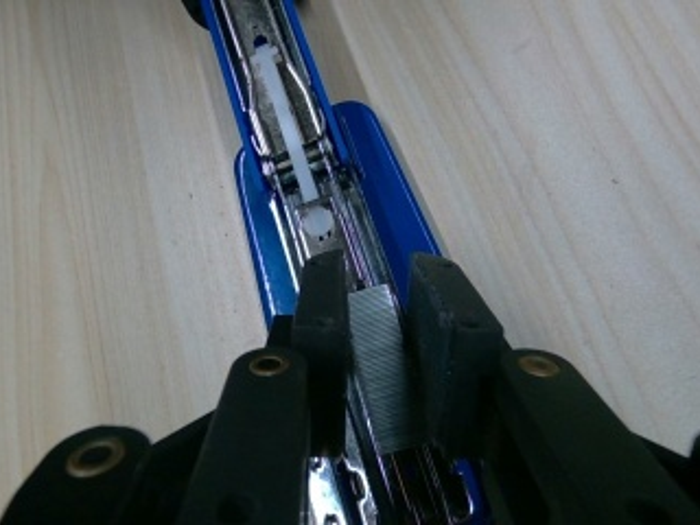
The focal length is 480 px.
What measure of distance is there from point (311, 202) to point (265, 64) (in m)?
0.043

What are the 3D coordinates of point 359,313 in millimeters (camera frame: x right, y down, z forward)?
(2, 10, 96)

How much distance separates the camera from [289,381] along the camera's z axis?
0.067 m

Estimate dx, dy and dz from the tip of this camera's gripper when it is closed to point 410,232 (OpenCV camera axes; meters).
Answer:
(0.012, -0.015, 0.024)

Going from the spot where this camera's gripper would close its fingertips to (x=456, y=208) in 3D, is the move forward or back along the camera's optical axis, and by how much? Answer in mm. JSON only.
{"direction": "forward", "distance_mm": 32}

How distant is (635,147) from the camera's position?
0.457 ft

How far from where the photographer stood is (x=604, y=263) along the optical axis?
0.134 m

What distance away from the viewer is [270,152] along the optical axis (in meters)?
0.126

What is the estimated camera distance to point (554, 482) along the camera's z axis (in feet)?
0.175

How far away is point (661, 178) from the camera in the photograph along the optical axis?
0.136 metres

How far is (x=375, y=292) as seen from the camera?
0.096 metres

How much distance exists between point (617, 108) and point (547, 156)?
0.025 meters

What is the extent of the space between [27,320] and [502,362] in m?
0.164

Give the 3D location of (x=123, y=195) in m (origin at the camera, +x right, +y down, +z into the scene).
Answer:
(-0.081, -0.024, 0.167)

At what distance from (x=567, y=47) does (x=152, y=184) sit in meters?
0.145

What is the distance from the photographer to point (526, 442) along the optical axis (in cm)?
6.1

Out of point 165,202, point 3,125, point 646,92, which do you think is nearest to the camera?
point 646,92

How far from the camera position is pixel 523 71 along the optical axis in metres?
0.151

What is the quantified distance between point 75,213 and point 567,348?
0.554 feet

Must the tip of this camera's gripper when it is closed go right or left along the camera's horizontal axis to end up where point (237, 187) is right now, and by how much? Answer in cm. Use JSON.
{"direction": "left", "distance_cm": 4.1}

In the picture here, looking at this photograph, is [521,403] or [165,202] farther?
[165,202]

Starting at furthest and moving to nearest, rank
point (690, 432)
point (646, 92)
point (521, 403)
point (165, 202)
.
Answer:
point (165, 202)
point (646, 92)
point (690, 432)
point (521, 403)

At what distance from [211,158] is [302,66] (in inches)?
2.07

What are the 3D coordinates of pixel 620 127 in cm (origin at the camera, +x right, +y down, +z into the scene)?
(7.9, -4.0, 14.1)

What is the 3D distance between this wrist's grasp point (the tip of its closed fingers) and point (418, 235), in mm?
31

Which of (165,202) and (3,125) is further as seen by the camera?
(3,125)
